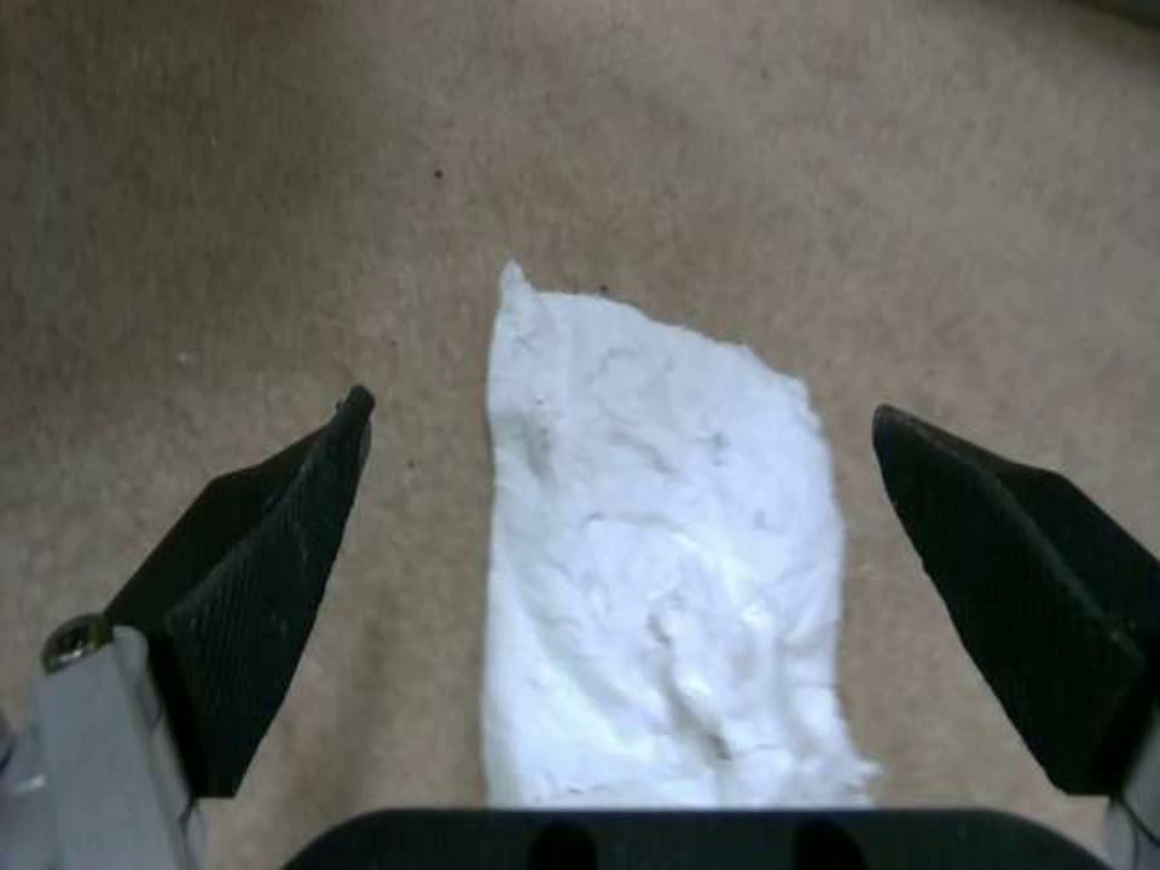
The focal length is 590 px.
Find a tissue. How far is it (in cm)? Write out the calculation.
Position in the image: (657, 557)
Edges: (489, 535), (845, 535)
Apparent span = 845 − 489 = 356 px
Real span ≈ 11.6 cm
Distance = focal length × real span / apparent span = 590 × 11.6 / 356 = 19.2 cm
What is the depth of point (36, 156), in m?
0.197
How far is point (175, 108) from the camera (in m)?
0.220
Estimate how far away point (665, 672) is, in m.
0.161
